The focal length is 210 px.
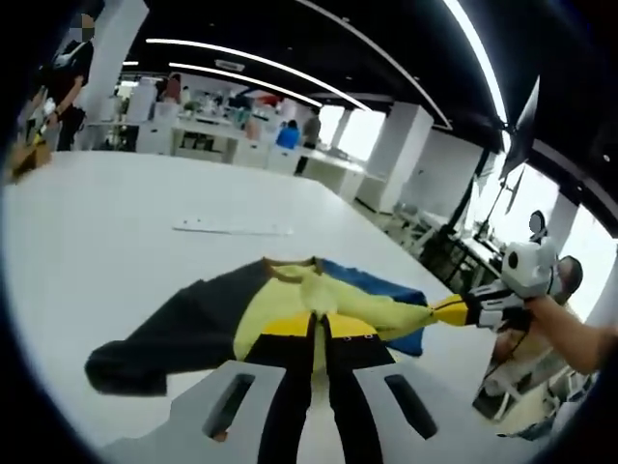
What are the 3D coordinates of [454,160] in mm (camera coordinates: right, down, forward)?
(3264, -1587, 3906)

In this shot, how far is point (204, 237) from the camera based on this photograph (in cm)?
38.0

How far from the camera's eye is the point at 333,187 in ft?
10.333

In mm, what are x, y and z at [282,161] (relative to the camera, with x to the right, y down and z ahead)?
(-422, -794, 2371)

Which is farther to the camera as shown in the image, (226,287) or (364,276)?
(364,276)

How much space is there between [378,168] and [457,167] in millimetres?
1979

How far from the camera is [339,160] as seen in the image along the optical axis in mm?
3563

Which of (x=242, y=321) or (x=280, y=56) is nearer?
(x=242, y=321)

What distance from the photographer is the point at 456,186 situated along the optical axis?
3845 mm

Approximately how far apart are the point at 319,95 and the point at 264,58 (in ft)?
9.517

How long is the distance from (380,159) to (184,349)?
4.747 m

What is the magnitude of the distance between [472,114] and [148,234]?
4.758 meters

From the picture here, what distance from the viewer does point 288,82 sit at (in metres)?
5.396

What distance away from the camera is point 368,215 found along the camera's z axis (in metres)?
3.830

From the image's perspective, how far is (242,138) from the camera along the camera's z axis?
200.1cm

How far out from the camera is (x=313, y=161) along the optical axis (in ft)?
11.731

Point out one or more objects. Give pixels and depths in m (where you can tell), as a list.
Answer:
- garment (290, 304): 0.315 m
- white table (106, 251)

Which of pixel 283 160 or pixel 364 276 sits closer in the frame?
pixel 364 276
